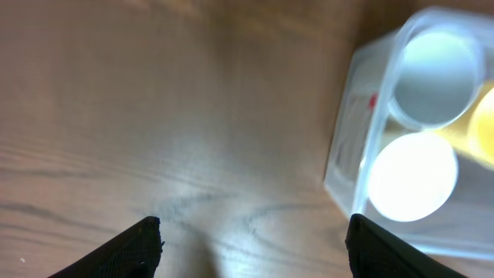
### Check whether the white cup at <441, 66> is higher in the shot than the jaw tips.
Yes.

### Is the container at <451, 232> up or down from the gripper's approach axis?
For pointing at the container at <451, 232>, the required vertical shift in the gripper frame is down.

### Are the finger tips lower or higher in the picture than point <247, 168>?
The finger tips are lower in the picture.

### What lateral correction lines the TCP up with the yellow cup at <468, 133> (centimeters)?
I'd say 19.2 cm right.

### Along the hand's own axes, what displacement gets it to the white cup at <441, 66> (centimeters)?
The gripper should go 17.5 cm right, 3.3 cm up and 16.1 cm forward.

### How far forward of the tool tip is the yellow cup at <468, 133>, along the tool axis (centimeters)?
12.6 cm ahead.

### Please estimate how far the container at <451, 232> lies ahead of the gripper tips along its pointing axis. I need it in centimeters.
Estimated 17.4 cm.

